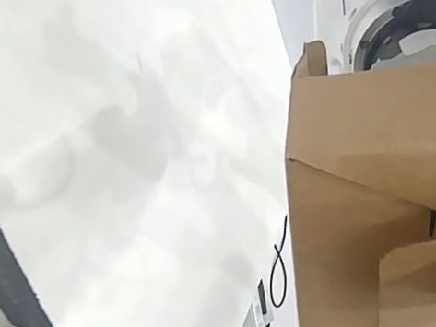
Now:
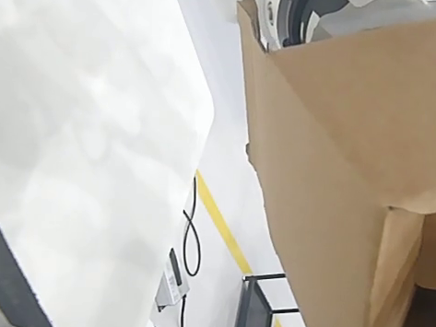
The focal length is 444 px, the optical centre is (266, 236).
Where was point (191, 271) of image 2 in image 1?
[276, 302]
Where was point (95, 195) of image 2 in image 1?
[206, 211]
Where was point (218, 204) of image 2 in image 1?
hidden
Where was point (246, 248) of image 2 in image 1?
hidden
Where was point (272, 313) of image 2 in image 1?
out of view
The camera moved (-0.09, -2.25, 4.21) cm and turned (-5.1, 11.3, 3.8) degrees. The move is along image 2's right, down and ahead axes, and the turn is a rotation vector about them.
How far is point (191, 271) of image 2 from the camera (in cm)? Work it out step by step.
In image 1: (276, 302)
Lens distortion: small
Without the rotation = (276, 302) rotated by (5.1, -11.3, -3.8) degrees = (191, 265)
Parallax in y = 265 - 271 = -6 px, too small to triangulate
Depth ≈ 183.9 cm
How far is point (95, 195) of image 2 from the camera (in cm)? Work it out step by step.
In image 1: (206, 211)
Lens distortion: small
Without the rotation = (206, 211) rotated by (5.1, -11.3, -3.8) degrees = (109, 176)
Parallax in y = 176 - 195 = -19 px
Pixels from centre = 176 - 236 = -60 px
Depth = (focal length * move down - pixels from centre * move ahead) / parallax = (444 * (-2.25) - (-60) * 4.21) / (-19) = (-999 - (-252.6)) / (-19) = -746.4 / (-19) = 39.3 cm
